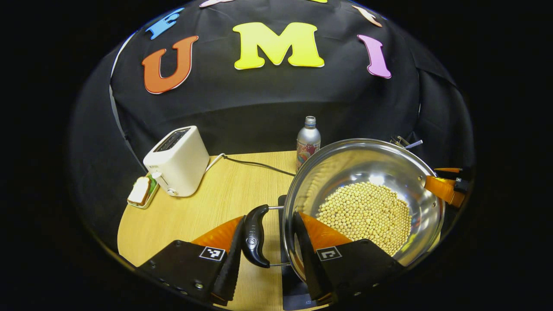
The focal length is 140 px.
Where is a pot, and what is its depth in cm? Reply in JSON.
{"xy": [356, 160], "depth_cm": 23.1}
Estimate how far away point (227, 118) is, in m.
0.526
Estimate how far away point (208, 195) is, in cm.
34.6
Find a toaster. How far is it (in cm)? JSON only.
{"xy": [175, 161], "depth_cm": 27.7}
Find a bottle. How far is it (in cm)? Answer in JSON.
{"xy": [308, 145], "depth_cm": 31.7}
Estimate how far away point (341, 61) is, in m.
0.385
